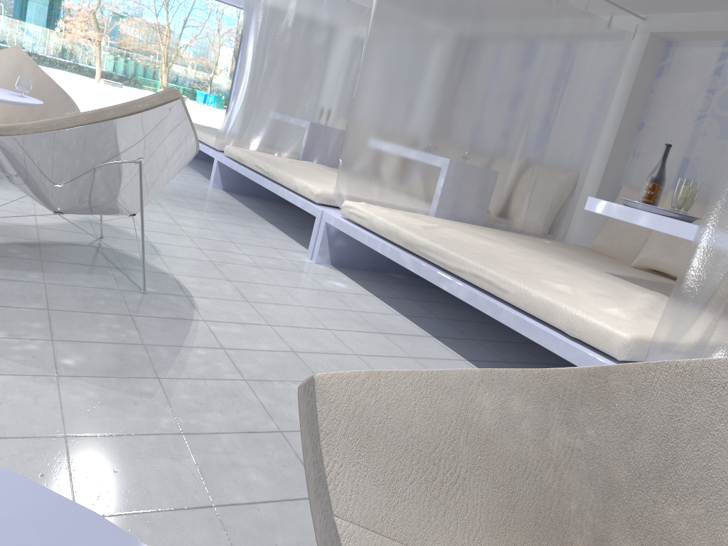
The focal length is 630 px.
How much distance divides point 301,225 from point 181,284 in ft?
7.29

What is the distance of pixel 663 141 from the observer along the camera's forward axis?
4269mm

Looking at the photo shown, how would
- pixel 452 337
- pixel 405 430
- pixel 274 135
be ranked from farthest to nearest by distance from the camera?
pixel 274 135, pixel 452 337, pixel 405 430

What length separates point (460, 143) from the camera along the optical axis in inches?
153

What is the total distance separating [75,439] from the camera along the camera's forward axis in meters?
1.34

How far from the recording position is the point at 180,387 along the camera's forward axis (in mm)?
1695

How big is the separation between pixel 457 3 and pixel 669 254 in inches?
74.9

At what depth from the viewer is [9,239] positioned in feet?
8.44

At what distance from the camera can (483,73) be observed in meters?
3.77

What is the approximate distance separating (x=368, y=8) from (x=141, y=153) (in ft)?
13.0

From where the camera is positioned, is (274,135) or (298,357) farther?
(274,135)

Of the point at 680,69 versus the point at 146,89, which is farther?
the point at 146,89

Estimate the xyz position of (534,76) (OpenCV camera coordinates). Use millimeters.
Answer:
(1076, -1242, 3983)

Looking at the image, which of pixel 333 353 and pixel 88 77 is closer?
pixel 333 353

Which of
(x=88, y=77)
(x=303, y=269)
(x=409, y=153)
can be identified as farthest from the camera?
(x=88, y=77)

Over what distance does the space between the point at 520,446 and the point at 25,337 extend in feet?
4.76

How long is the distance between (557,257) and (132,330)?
2.22 m

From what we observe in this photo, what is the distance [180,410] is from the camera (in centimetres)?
157

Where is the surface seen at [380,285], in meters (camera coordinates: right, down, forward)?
(0.09, 0.07, 3.47)

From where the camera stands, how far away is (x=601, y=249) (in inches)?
163

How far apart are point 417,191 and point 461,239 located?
2.88ft

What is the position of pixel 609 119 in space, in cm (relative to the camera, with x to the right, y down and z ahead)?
(172, -107, 442)

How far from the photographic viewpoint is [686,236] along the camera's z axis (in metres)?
2.55
